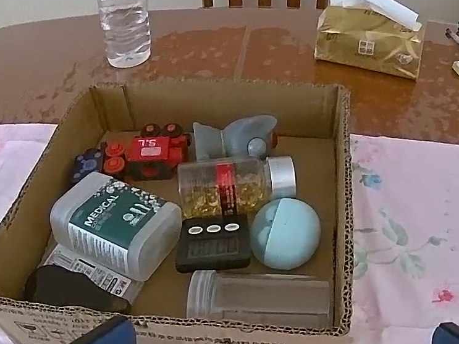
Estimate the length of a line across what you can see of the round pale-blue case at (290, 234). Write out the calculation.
True size ≈ 5.2 cm
Endpoints: (250, 234), (320, 234)
Apparent size = 320 − 250 = 70 px
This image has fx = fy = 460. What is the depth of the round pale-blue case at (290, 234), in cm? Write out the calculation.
Distance from the camera = focal length × true size ÷ apparent size = 460 × 5.2 ÷ 70 = 34.2 cm
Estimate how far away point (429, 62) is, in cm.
57.3
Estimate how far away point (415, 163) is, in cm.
44.3
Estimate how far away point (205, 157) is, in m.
0.375
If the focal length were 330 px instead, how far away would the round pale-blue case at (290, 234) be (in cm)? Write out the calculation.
Distance from the camera = focal length × true size ÷ apparent size = 330 × 5.2 ÷ 70 = 24.5 cm
